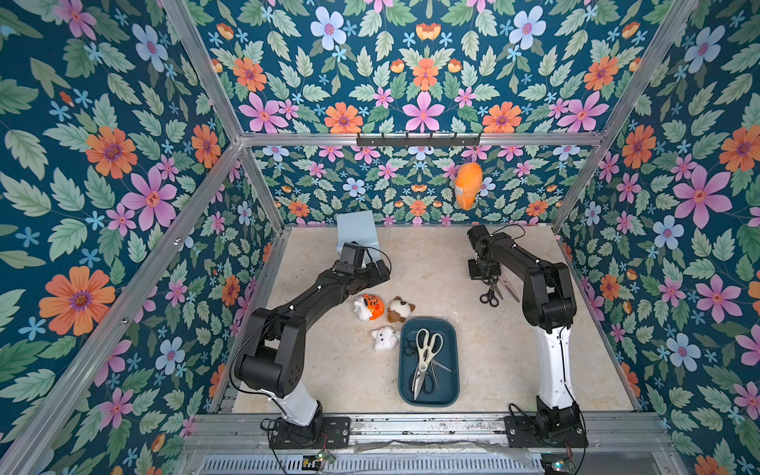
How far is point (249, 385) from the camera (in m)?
0.485
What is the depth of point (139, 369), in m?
0.627
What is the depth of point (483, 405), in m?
0.801
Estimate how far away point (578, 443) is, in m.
0.732
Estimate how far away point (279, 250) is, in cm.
118.3
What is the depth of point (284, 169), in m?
1.058
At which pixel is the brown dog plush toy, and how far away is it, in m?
(398, 310), 0.942 m
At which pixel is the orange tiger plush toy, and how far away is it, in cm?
(369, 307), 92.6 cm
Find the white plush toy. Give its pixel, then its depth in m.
(386, 338), 0.879 m
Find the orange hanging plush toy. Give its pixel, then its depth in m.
(469, 177), 0.985 m
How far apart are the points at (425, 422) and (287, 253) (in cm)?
78.1
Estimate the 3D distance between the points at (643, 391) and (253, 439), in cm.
108.7
